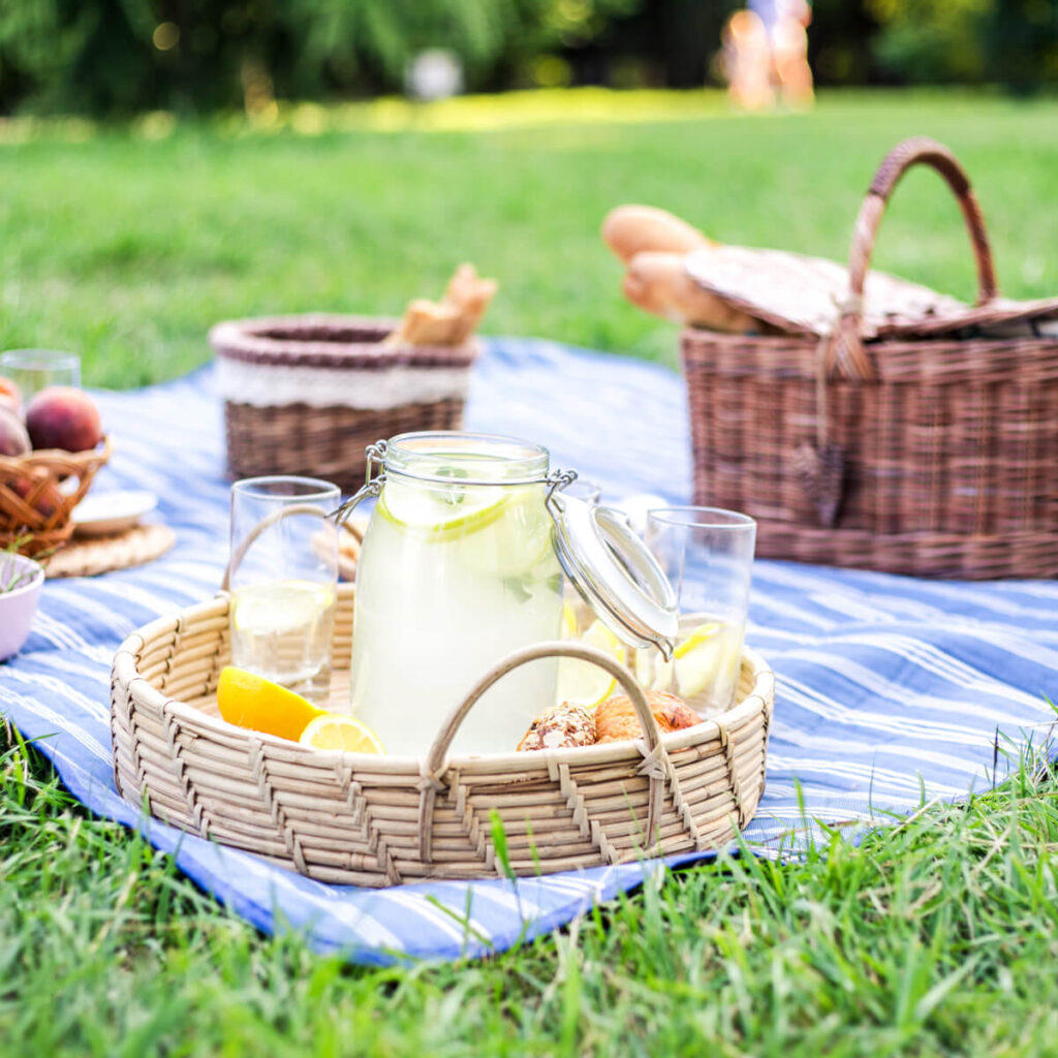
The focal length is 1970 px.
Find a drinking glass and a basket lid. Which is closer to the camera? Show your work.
Drinking glass: pixel (283, 581), depth: about 126.7 cm
Basket lid: pixel (812, 291), depth: about 168.9 cm
Comparison: 126.7 < 168.9
Closer to the camera: drinking glass
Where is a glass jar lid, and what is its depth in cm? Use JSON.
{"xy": [615, 571], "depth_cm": 105.9}
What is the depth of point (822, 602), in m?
1.55
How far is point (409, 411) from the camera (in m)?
1.83
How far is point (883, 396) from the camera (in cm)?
159.0
